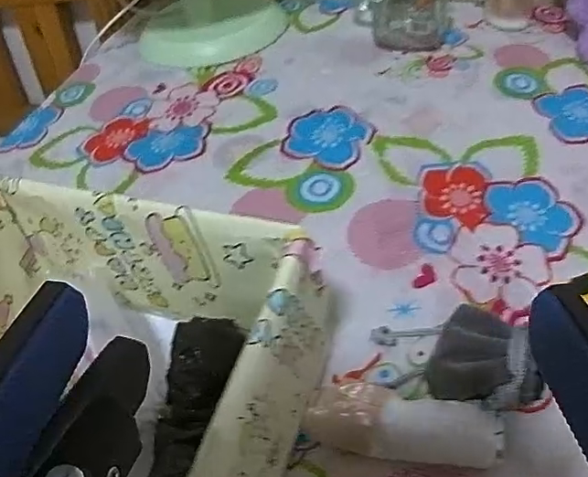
Please tell me the depth of the flowery desk at <495, 146> as seen from the camera.
[1] 2249 mm
[2] 1281 mm
[3] 416 mm
[4] 730 mm
=> 3
Please tell me the depth of point <165, 450> as seen from the camera.
[1] 129 mm
[2] 441 mm
[3] 239 mm
=> 3
Please tell me the depth of point <428, 78> as seen from the camera.
[1] 111 mm
[2] 495 mm
[3] 234 mm
[4] 1046 mm
=> 2
Please tell me the depth of point <234, 78> as seen from the camera.
[1] 1116 mm
[2] 538 mm
=> 2
Please tell me the depth of point <33, 139> as seen from the camera.
[1] 504 mm
[2] 350 mm
=> 1
Please tell me the depth of point <239, 95> as seen from the camera.
[1] 4692 mm
[2] 2245 mm
[3] 514 mm
[4] 1075 mm
=> 3
Give the depth of point <529, 24> relative to the camera.
[1] 290 mm
[2] 553 mm
=> 2
What's the depth of point <556, 36> in this frame?
[1] 1220 mm
[2] 1853 mm
[3] 804 mm
[4] 529 mm
=> 4
